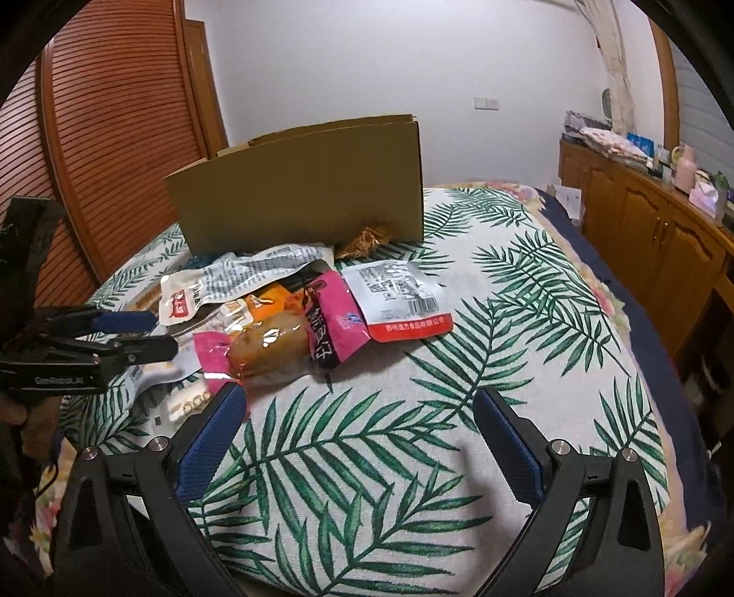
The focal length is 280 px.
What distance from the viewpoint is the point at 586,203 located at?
1.262m

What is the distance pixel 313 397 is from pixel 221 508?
0.085 meters

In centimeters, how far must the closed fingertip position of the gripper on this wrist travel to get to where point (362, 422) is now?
2.9

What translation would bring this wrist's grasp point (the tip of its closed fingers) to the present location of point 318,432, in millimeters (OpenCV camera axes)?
(-23, 32, 10)

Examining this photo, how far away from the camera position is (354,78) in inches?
57.59

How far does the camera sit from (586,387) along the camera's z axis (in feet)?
0.416

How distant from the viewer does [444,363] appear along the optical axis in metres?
0.164

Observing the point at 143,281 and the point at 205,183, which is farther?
the point at 143,281

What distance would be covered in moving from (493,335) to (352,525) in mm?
144

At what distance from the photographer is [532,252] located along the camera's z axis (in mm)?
244

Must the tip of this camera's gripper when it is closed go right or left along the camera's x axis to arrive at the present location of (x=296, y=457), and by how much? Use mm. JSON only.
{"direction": "left", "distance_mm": 34}

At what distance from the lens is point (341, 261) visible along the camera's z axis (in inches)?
10.72

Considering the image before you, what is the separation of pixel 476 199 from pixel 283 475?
40.5 centimetres

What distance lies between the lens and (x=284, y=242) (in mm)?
308

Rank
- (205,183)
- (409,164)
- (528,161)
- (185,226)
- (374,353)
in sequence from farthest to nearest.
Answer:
(528,161) > (185,226) > (205,183) > (409,164) > (374,353)

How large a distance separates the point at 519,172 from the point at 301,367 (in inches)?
86.71

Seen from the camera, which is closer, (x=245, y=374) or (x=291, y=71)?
(x=245, y=374)

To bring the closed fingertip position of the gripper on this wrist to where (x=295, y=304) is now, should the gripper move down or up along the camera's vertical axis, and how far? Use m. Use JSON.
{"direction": "up", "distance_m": 0.037}

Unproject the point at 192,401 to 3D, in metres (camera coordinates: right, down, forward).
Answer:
(-0.103, 0.059, 0.144)

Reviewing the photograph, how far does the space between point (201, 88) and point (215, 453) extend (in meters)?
2.339

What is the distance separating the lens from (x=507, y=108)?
4.585 feet

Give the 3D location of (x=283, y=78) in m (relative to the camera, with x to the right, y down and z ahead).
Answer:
(-0.549, -1.624, 1.492)

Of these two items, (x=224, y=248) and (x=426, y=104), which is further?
(x=426, y=104)

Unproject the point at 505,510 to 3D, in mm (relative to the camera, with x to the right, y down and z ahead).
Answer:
(66, 93, 90)

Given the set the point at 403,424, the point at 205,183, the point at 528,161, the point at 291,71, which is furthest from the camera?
the point at 528,161

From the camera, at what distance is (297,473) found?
0.398 feet

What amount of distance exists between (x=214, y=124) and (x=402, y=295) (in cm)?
227.5
